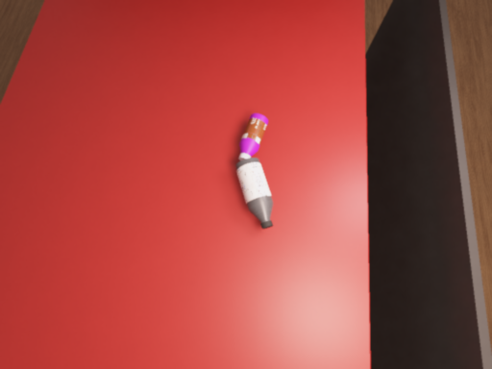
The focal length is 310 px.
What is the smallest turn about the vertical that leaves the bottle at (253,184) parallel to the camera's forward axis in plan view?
17°.
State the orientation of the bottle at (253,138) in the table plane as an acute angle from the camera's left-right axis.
71°.
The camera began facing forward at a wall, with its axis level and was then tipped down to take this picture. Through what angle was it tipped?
71°.
